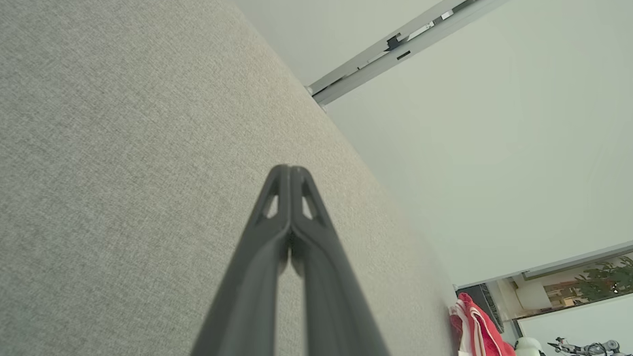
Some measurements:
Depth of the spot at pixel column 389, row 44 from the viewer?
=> 82.6 cm
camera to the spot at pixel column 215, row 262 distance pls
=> 22.3 cm
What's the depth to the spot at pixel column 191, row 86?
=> 26.2 cm
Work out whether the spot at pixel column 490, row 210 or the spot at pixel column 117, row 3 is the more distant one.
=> the spot at pixel column 490, row 210
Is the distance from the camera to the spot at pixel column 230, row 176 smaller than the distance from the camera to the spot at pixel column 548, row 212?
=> yes
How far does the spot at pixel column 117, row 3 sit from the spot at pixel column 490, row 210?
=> 120.0 cm
